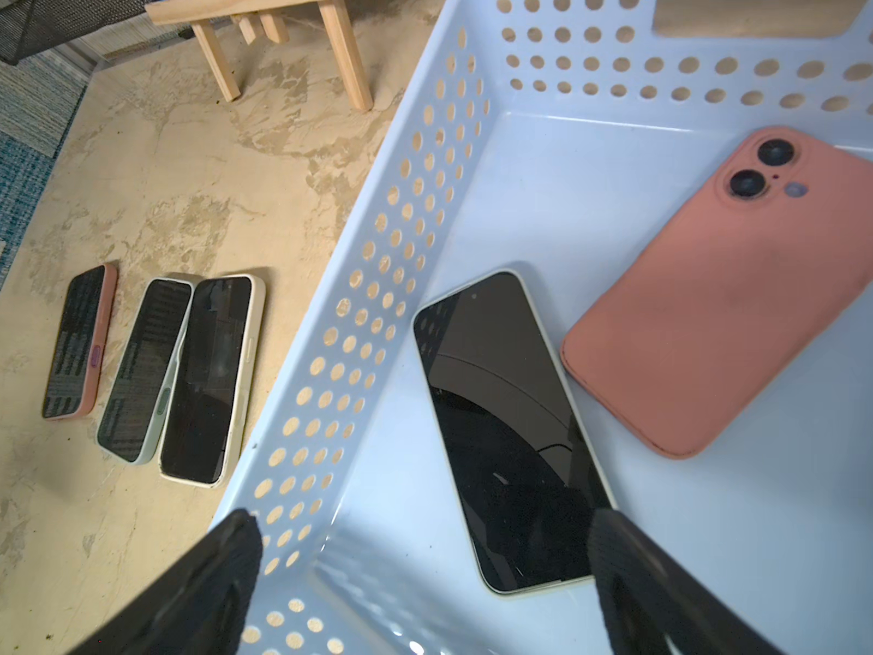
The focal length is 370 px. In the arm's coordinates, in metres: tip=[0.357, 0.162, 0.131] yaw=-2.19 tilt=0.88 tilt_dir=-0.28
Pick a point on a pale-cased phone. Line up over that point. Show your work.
Pale-cased phone: pixel (513, 432)
Going straight down, the gripper lands at: (503, 504)
Error right in the image: about 0.008 m
Error up in the image: about 0.032 m
Image right, in the arm's axes = (cos(yaw), sin(yaw)) = (cos(-2.19), sin(-2.19)) = (-0.580, -0.814)
Image up, in the arm's axes = (-sin(yaw), cos(yaw)) = (0.814, -0.580)
Move = error right * image right + error up * image up = 0.008 * (-0.580, -0.814) + 0.032 * (0.814, -0.580) = (0.021, -0.025) m
Target = tip + move = (0.357, 0.162) + (0.021, -0.025) = (0.378, 0.137) m
Distance to move = sqrt(0.021^2 + (-0.025)^2) = 0.033 m
Already lined up (within 0.02 m)? 0.033 >= 0.02, so no
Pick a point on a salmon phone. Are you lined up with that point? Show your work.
Salmon phone: pixel (745, 296)
Going straight down, the gripper lands at: (503, 504)
Error right in the image: about 0.117 m
Error up in the image: about 0.086 m
Image right, in the arm's axes = (cos(yaw), sin(yaw)) = (cos(-2.19), sin(-2.19)) = (-0.580, -0.814)
Image up, in the arm's axes = (-sin(yaw), cos(yaw)) = (0.814, -0.580)
Move = error right * image right + error up * image up = 0.117 * (-0.580, -0.814) + 0.086 * (0.814, -0.580) = (0.002, -0.145) m
Target = tip + move = (0.357, 0.162) + (0.002, -0.145) = (0.359, 0.017) m
Distance to move = sqrt(0.002^2 + (-0.145)^2) = 0.145 m
Lined up (within 0.02 m)? 0.145 >= 0.02, so no
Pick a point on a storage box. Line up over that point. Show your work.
Storage box: pixel (387, 255)
Going straight down, the gripper lands at: (503, 504)
Error right in the image: about -0.046 m
Error up in the image: about 0.116 m
Image right, in the arm's axes = (cos(yaw), sin(yaw)) = (cos(-2.19), sin(-2.19)) = (-0.580, -0.814)
Image up, in the arm's axes = (-sin(yaw), cos(yaw)) = (0.814, -0.580)
Move = error right * image right + error up * image up = -0.046 * (-0.580, -0.814) + 0.116 * (0.814, -0.580) = (0.121, -0.030) m
Target = tip + move = (0.357, 0.162) + (0.121, -0.030) = (0.478, 0.132) m
Distance to move = sqrt(0.121^2 + (-0.030)^2) = 0.125 m
Already lined up (within 0.02 m)? 0.125 >= 0.02, so no
